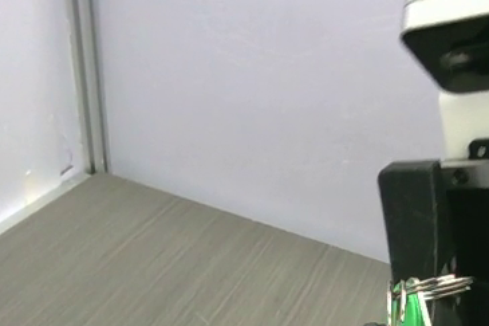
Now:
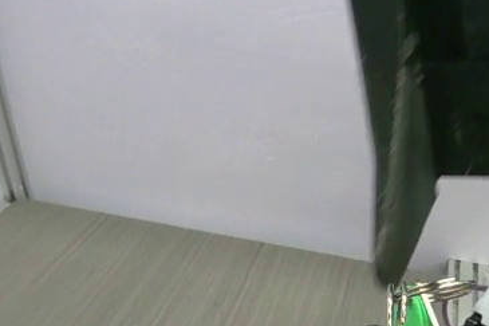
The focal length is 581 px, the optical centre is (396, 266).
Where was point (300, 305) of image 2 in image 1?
[359, 312]
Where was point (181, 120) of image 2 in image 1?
[266, 114]
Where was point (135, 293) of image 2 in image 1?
[200, 279]
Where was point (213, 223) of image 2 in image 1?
[281, 219]
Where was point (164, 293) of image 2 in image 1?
[227, 282]
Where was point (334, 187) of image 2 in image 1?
hidden
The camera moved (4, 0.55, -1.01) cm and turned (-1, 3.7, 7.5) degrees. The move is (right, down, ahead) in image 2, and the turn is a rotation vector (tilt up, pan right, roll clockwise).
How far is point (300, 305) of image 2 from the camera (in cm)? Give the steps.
Same point in image 1: (359, 312)
Lens distortion: small
Without the rotation = (359, 312) rotated by (1, -3.7, -7.5) degrees = (327, 309)
Parallax in x = 327 - 300 = 27 px
Pixels from centre = 327 - 396 = -69 px
Depth = (focal length * move right - pixels from centre * move ahead) / parallax = (581 * 4 - (-69) * (-1.01)) / 27 = (2324 - 69.69) / 27 = 2254.31 / 27 = 83.5 cm
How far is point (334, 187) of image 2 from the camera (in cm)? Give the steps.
Same point in image 1: hidden, so can't triangulate
Depth ≈ 89.0 cm
